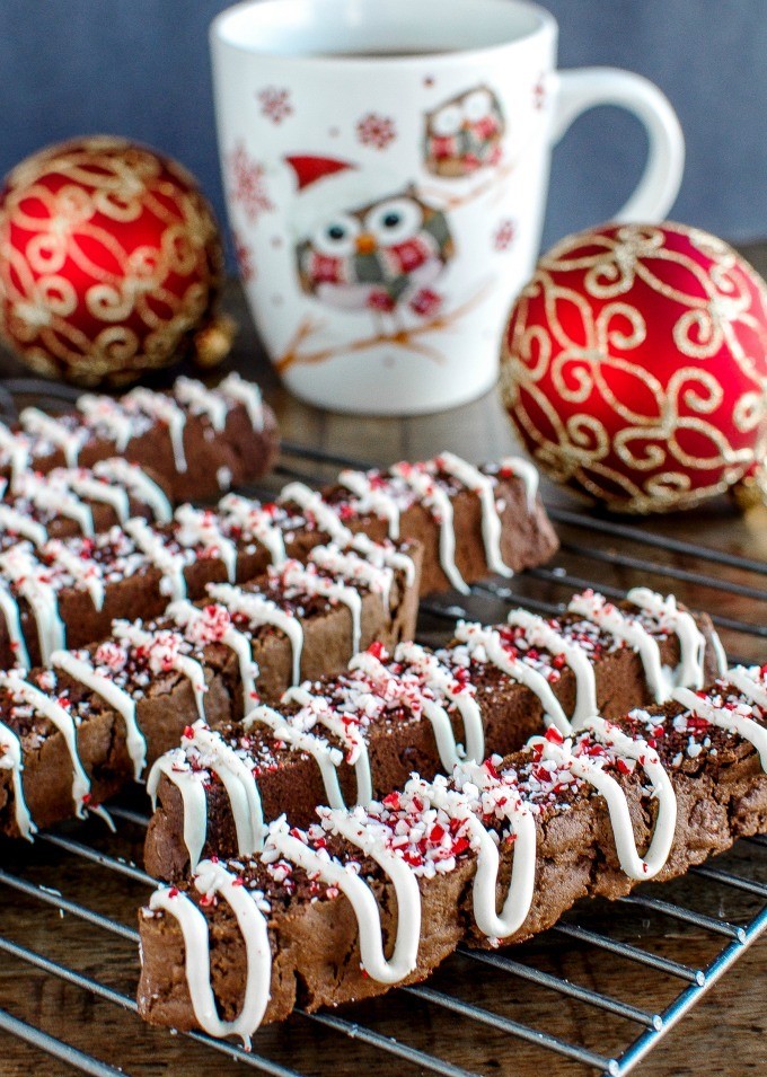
Need depth of the mug handle from the camera. Tell me briefly.

Somewhere near 0.597 meters.

